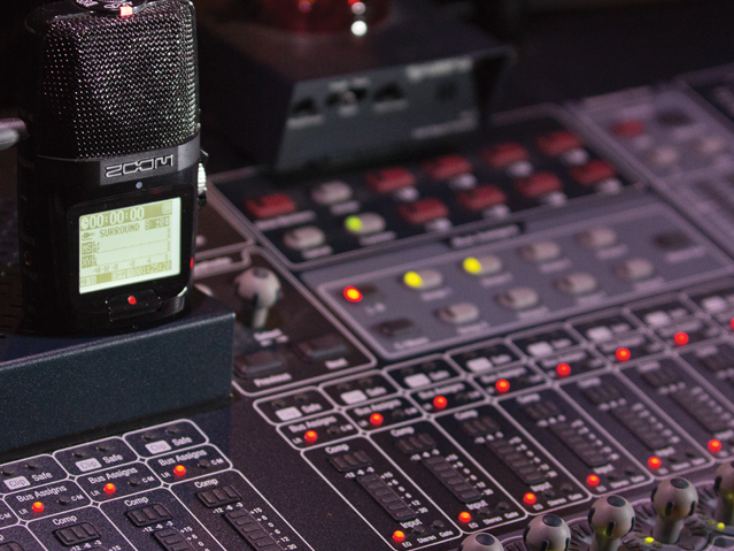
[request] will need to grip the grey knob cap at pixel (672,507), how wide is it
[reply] 15 millimeters
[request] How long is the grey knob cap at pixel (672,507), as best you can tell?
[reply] 24 millimeters
